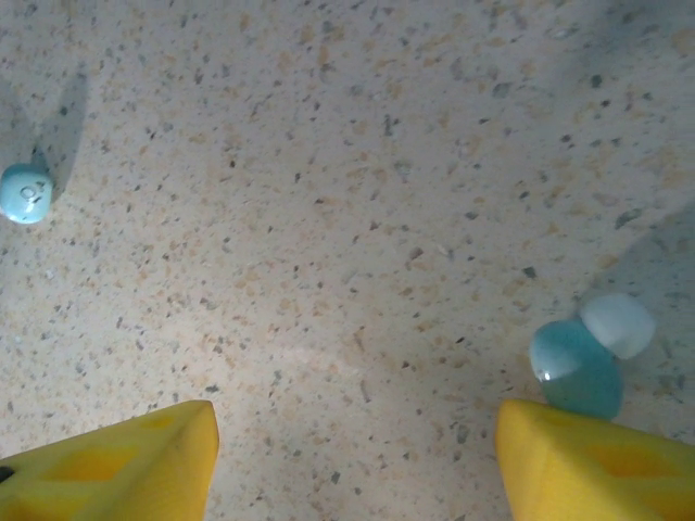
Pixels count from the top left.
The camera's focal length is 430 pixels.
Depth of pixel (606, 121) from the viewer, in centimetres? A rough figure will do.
8
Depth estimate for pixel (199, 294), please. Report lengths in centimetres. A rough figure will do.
13
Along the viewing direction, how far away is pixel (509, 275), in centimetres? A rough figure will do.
9
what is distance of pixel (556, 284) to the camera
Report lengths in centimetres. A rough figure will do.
9
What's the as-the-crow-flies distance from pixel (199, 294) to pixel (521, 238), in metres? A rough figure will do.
0.10
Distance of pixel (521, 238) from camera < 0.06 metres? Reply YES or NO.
NO
